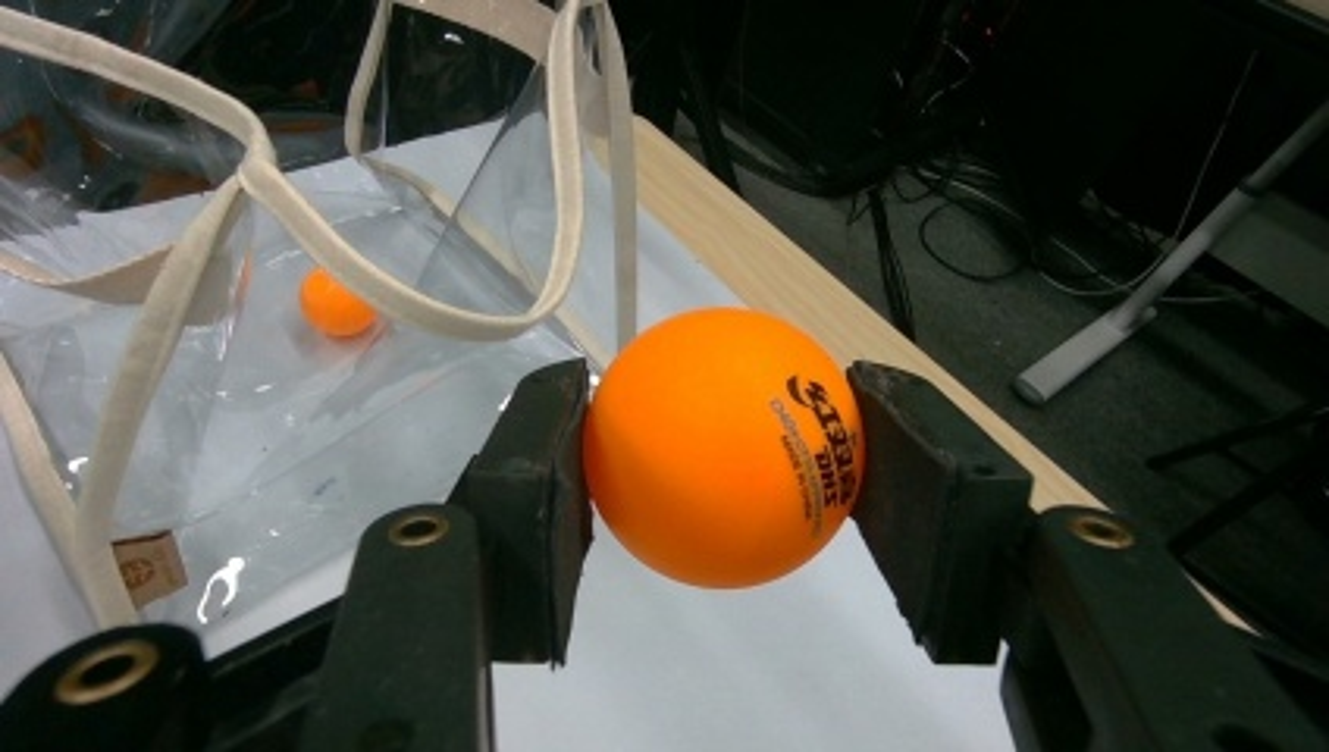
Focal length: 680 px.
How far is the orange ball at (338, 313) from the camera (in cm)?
33.1
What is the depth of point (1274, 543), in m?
1.202
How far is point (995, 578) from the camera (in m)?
0.073
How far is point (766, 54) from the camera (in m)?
1.541
